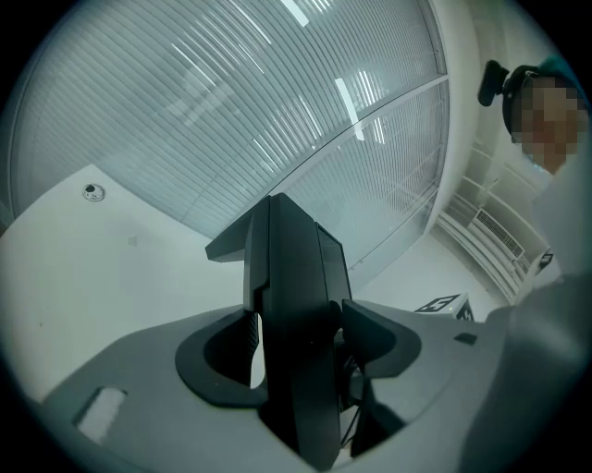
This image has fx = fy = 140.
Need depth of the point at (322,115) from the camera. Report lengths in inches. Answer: It's 15 inches away.
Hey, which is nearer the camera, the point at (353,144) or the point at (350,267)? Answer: The point at (353,144) is the nearer one.
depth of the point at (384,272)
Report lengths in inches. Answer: Its depth is about 79 inches.
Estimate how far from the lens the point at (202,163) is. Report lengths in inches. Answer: I'd say 14 inches.
